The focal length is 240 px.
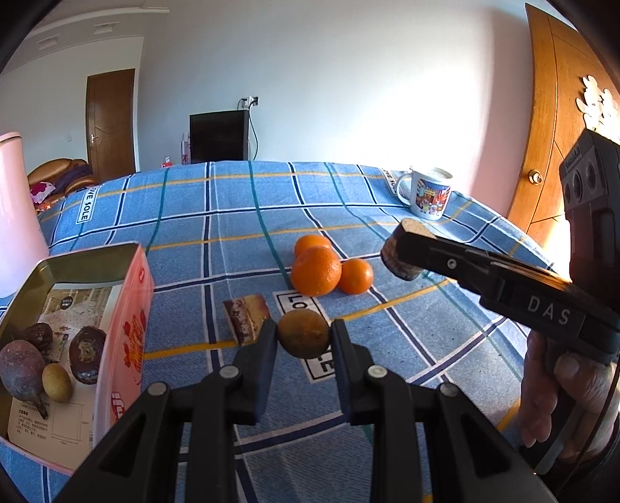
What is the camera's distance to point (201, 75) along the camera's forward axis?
1.67m

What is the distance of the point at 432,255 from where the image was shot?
118mm

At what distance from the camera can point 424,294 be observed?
0.23m

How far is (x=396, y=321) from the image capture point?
0.651 ft

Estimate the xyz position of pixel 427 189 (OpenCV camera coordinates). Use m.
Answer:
(0.227, -0.122, 0.416)

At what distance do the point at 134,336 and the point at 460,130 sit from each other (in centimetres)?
128.5

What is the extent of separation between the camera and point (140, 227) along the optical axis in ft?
0.94

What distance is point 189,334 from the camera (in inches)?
6.31

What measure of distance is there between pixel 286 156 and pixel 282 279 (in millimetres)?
1458

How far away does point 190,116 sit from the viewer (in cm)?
167.3

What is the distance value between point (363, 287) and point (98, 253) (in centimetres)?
26.2

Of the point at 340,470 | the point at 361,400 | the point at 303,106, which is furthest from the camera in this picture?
the point at 303,106

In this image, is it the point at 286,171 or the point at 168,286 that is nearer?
the point at 168,286

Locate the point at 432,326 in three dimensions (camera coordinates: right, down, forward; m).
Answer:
(0.114, 0.068, 0.194)

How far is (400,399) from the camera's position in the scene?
61 millimetres

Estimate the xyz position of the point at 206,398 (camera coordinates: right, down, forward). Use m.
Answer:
(-0.032, 0.045, 0.059)

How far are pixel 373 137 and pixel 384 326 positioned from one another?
3.963 feet

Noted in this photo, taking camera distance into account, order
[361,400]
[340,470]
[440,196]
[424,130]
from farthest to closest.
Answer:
[424,130] > [440,196] > [340,470] > [361,400]

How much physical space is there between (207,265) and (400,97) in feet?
4.02

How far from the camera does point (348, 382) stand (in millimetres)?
73

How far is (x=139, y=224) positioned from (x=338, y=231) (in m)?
0.30

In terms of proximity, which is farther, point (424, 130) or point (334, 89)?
point (334, 89)

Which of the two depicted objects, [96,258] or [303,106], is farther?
[303,106]
